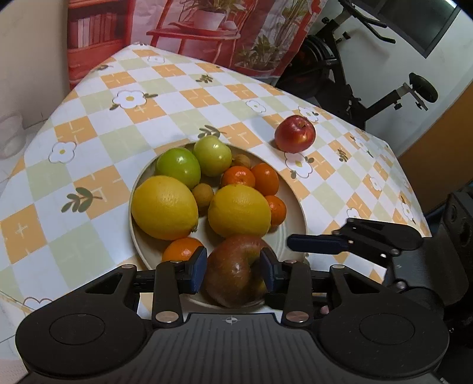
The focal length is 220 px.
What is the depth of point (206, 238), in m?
0.23
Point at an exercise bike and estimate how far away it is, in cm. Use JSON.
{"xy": [306, 79], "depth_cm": 124.4}
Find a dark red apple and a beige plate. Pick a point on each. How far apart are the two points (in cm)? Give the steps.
Dark red apple: at (294, 135), depth ≈ 31.4 cm
Beige plate: at (150, 248), depth ≈ 18.4 cm
Offset in the image plane ≈ 21.8 cm
Depth offset = 31.4 - 18.4 = 13.0 cm
Total distance = √(offset in the image plane² + depth offset²) = √(21.8² + 13.0²) = 25.4 cm
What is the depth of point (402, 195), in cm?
46.9
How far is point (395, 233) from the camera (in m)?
0.17
